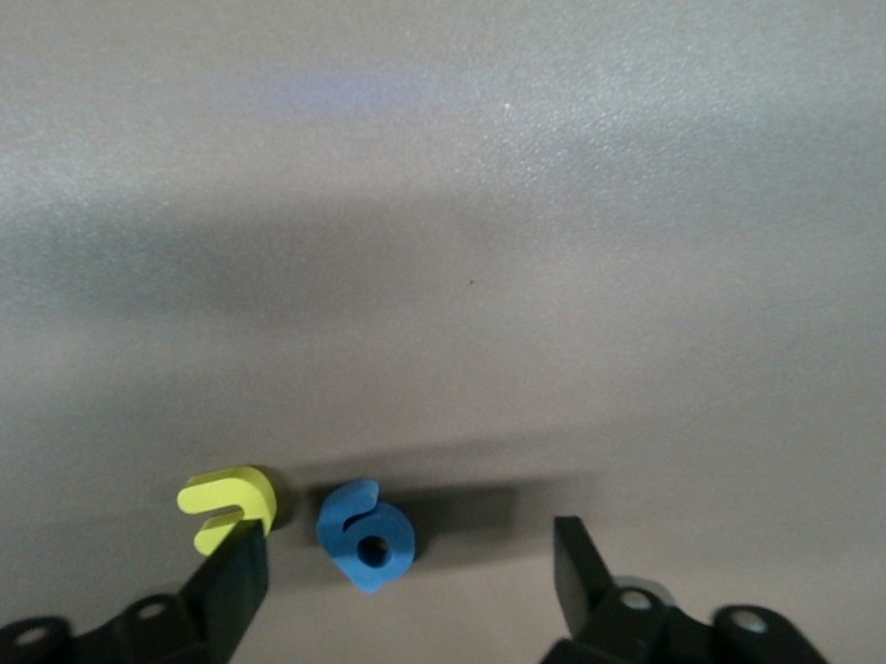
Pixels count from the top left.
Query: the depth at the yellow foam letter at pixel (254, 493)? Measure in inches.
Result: Around 6 inches.
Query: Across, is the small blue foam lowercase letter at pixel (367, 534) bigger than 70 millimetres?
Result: No.
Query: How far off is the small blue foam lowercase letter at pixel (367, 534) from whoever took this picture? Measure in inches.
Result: Around 6 inches.
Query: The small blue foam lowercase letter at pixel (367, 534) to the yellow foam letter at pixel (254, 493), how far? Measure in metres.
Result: Around 0.04 metres.
